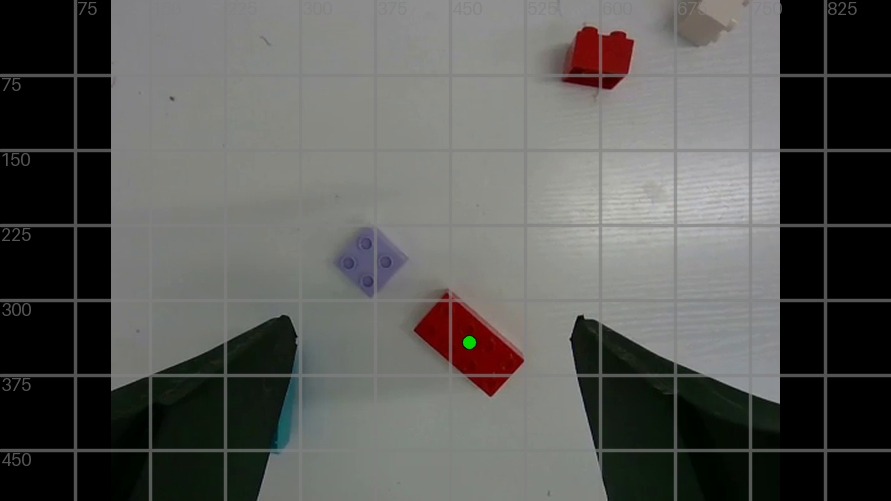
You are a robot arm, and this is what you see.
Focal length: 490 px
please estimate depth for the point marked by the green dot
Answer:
Maybe 11.6 inches.
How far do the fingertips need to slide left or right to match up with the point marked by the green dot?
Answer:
0.7 inches to the right, approximately.
